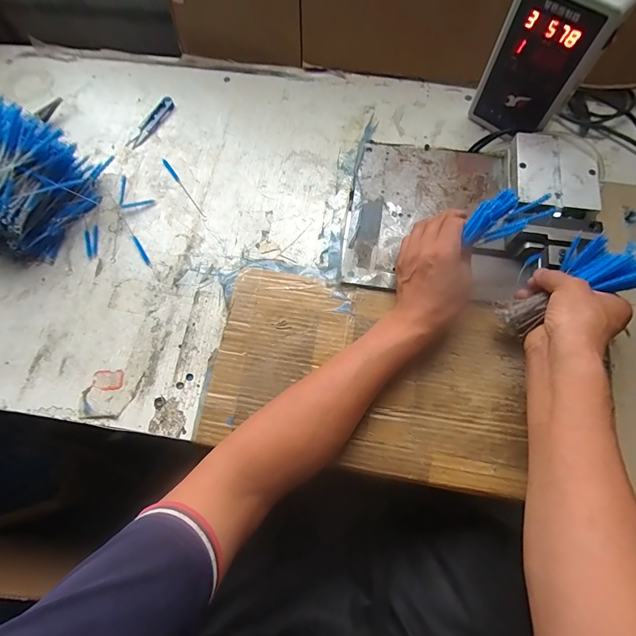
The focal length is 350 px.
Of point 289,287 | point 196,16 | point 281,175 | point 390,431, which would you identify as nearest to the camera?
point 390,431

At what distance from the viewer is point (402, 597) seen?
0.398 metres

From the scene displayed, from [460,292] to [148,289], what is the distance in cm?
38.4

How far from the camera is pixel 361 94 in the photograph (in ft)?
1.846

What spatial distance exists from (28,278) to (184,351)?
0.247m

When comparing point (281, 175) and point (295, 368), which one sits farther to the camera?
point (281, 175)

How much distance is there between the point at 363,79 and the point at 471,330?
458mm

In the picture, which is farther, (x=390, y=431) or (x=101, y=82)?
(x=101, y=82)

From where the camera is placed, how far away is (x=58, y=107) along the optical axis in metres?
0.563

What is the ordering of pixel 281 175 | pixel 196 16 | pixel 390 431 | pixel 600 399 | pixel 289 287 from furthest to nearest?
pixel 196 16, pixel 281 175, pixel 289 287, pixel 390 431, pixel 600 399

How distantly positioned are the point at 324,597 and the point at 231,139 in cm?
63.1

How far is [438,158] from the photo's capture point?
49.8 centimetres

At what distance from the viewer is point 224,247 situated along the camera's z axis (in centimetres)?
47.4

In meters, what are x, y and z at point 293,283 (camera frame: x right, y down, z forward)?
(-0.031, -0.044, 0.444)

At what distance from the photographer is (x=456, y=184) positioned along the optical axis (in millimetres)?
480

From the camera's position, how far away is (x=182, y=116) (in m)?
0.562

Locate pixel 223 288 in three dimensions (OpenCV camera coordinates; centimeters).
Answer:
(-12.4, -3.9, 45.0)

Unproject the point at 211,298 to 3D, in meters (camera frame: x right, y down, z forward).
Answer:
(-0.138, -0.025, 0.447)

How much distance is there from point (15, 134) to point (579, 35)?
2.166 feet

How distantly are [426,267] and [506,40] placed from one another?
12.42 inches

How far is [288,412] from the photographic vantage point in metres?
0.333

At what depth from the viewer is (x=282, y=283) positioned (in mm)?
444

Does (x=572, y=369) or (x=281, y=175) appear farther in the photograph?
(x=281, y=175)
